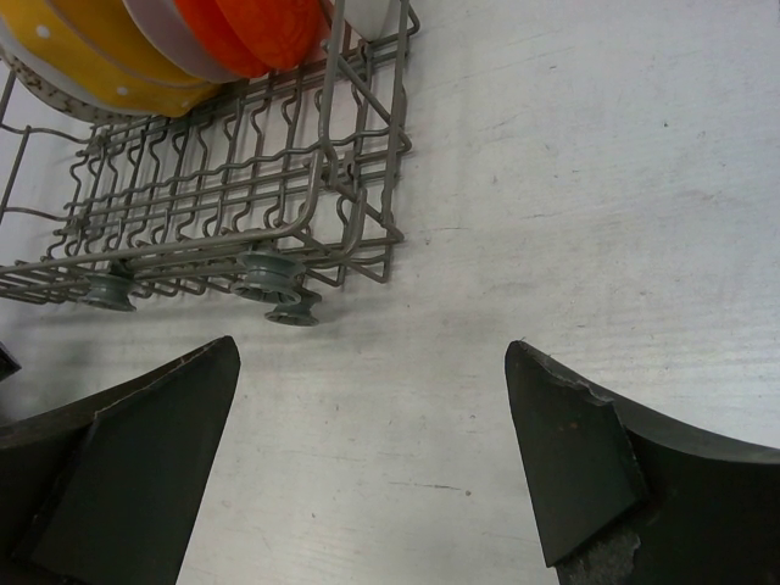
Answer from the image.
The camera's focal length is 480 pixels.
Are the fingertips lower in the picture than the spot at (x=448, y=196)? Yes.
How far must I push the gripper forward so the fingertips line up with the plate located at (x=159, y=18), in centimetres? 23.4 centimetres.
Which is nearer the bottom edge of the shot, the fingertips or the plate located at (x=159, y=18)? The fingertips.
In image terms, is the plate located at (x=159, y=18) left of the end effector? Yes.
